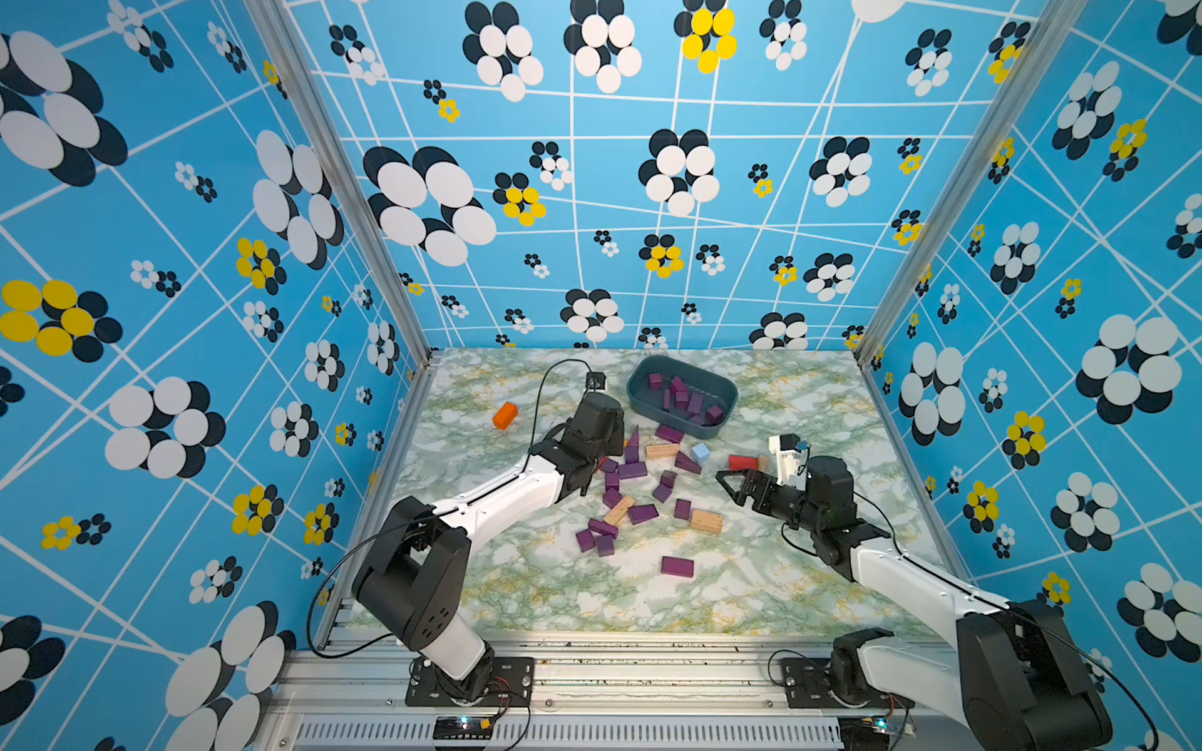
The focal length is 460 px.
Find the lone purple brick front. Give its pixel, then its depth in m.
(668, 565), 0.871 m
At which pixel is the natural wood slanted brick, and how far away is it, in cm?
(616, 514), 93.4 cm
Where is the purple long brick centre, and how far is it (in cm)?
(641, 513), 94.3 cm
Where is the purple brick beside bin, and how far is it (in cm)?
(662, 432), 106.0 cm
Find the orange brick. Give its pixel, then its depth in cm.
(503, 418), 106.9 cm
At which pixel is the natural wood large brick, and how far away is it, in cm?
(704, 522), 90.7 cm
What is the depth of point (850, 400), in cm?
113.3
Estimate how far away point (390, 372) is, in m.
1.13
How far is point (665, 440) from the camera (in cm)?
105.1
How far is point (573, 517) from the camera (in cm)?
94.0
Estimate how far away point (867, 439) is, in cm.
105.8
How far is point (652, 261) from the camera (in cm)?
106.4
